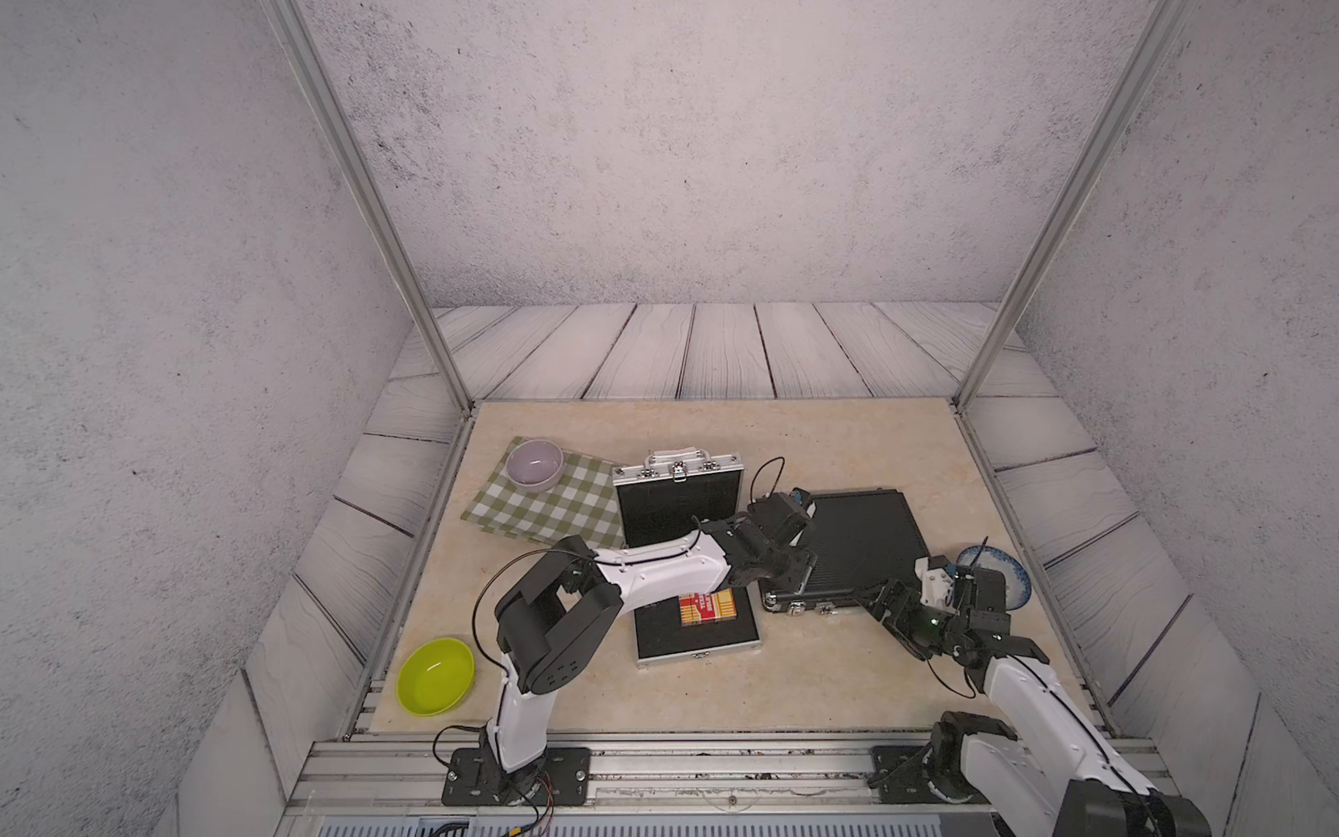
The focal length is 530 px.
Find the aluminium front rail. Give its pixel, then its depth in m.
(633, 775), 0.758 m
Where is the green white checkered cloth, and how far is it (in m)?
(586, 502), 1.052 m
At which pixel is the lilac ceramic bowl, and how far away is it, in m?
(533, 466), 1.081 m
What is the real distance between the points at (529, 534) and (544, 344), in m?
0.422
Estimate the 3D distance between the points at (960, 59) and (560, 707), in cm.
113.8
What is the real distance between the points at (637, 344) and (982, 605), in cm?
80.0
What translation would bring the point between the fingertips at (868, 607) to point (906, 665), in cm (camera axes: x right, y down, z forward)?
5.1, 8.3, -2.6
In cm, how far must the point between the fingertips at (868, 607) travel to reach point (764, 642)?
18.0
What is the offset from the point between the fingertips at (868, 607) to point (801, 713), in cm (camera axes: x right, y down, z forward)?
-12.5, 14.1, -6.5
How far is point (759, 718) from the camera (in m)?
0.802
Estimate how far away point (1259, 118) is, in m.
0.616
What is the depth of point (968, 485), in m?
1.084
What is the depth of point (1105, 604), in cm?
86.0
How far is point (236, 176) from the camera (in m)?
0.642
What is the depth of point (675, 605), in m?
0.887
